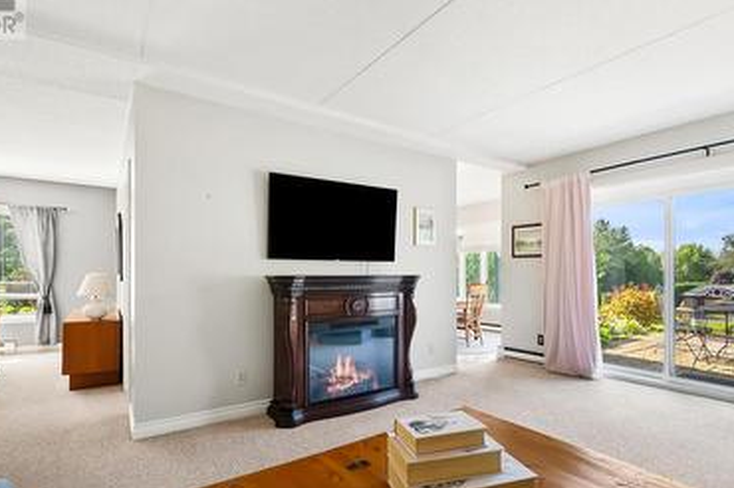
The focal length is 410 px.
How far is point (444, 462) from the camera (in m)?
1.057
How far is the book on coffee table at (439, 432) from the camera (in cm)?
108.7
